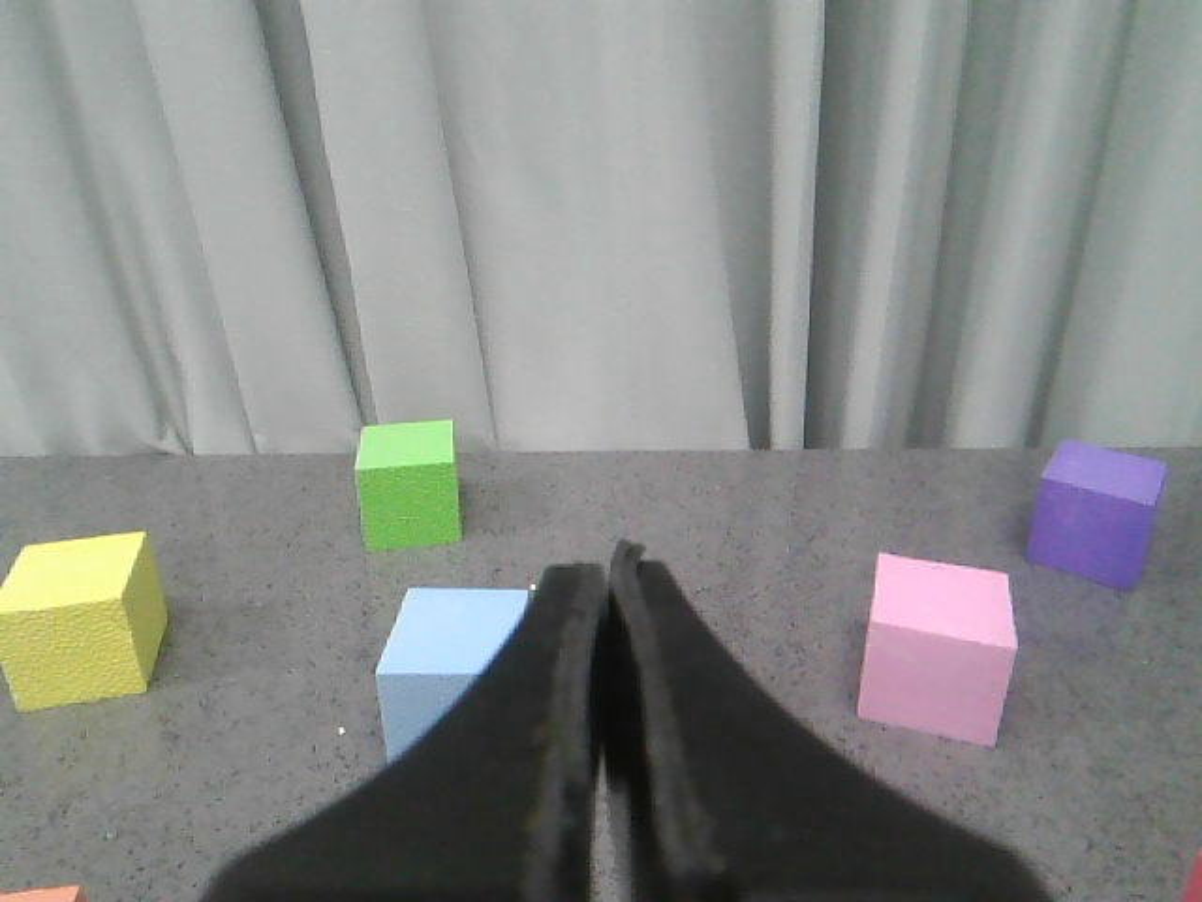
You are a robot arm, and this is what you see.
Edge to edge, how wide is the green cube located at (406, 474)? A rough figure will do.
Somewhere near 6cm.

